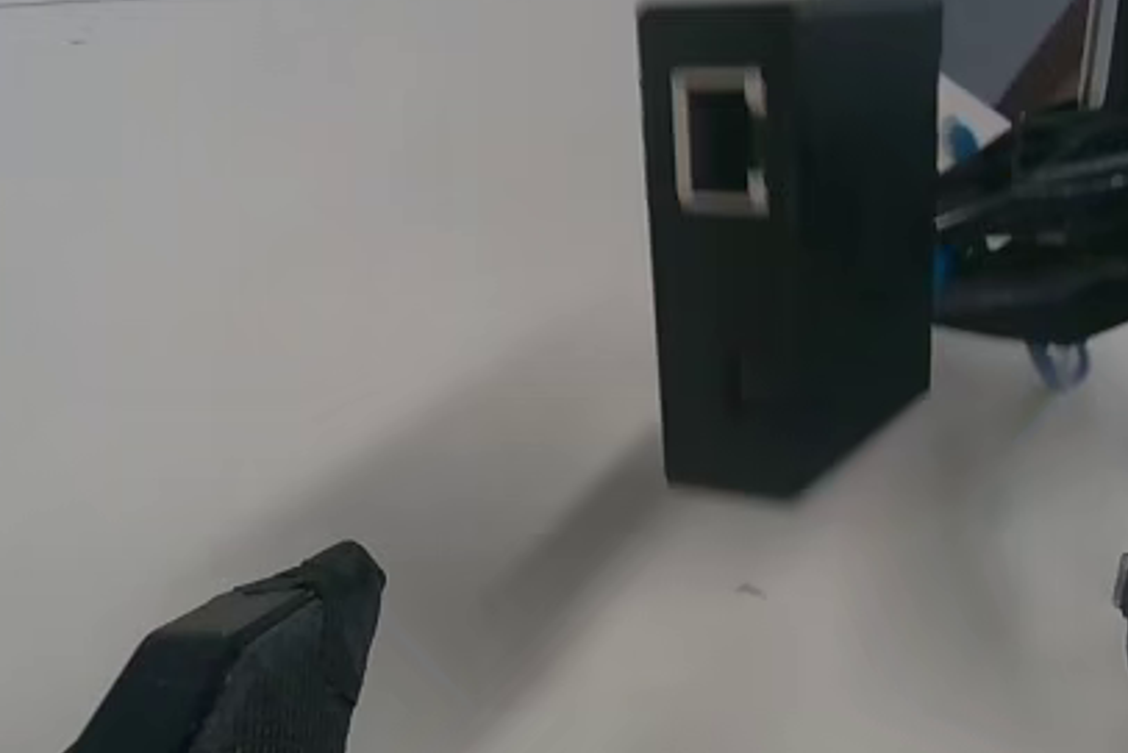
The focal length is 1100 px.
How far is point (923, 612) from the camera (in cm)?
24.2
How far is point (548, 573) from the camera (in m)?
0.200
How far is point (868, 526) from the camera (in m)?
0.254
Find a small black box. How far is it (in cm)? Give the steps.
Pixel: (787, 112)
Edges: (790, 1), (790, 495)
Apparent span = 495 - 1 = 494 px
True span ≈ 5.7 cm
Distance from the camera = focal length * true span / apparent span = 1100 * 5.7 / 494 = 12.7 cm
